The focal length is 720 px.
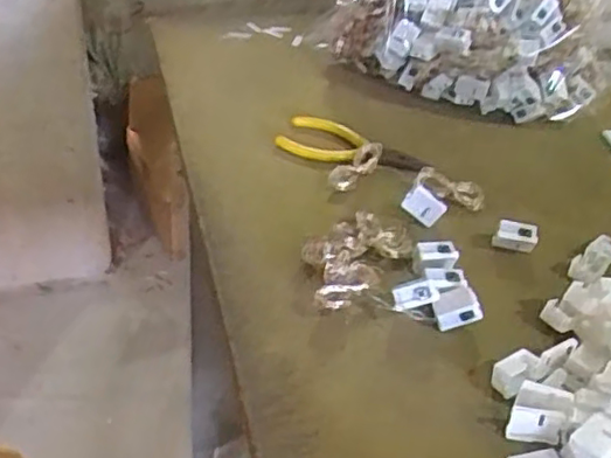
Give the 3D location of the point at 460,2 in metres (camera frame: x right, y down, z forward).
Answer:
(0.128, -0.187, 0.594)

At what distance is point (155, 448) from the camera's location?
46.57 inches

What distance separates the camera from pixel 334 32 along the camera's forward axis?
2.159ft

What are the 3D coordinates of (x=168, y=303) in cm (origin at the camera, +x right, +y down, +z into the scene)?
(-26.7, 14.5, 139.7)

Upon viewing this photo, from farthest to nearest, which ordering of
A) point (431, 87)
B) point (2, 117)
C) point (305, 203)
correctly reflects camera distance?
point (2, 117), point (431, 87), point (305, 203)

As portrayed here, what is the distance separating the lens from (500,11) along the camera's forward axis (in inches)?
23.02

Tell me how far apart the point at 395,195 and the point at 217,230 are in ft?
0.42

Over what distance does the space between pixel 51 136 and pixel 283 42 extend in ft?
1.92

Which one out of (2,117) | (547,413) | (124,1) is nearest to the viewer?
(547,413)

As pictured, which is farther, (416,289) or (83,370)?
(83,370)

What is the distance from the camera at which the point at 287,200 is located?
1.685 ft

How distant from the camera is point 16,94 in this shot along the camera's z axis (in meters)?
1.07

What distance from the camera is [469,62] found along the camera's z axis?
57.9cm

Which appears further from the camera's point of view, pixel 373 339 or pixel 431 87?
pixel 431 87

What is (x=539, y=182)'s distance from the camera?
0.55 m

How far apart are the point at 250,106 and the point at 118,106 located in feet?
2.83

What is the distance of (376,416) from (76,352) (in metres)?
1.05

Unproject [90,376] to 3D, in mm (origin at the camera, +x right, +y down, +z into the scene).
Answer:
(-386, 265, 1282)

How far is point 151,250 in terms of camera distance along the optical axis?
4.797 ft

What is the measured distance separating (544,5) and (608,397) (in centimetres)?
32.2

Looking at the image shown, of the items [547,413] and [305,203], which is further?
[305,203]

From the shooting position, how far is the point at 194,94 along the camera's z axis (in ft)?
2.02

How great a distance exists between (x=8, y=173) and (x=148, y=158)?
14.07 inches
